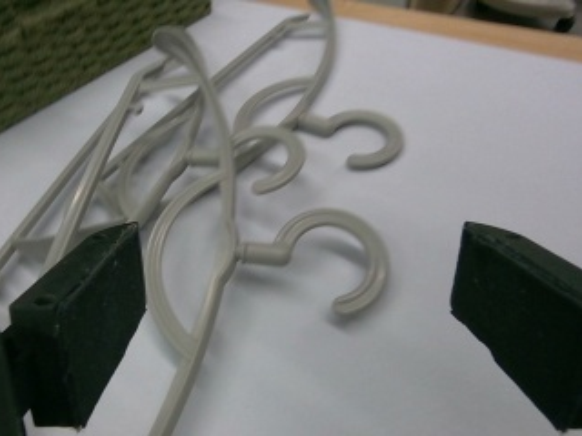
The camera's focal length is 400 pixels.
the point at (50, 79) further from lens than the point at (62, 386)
yes
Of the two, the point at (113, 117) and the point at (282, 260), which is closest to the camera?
the point at (282, 260)
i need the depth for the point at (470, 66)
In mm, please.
about 367 millimeters
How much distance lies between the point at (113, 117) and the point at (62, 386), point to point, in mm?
about 328 millimeters
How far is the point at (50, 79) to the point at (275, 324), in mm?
about 335 millimeters
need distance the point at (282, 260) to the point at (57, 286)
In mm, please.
about 165 millimeters
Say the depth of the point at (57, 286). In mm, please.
about 67 millimeters
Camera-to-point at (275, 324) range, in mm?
about 214 millimeters
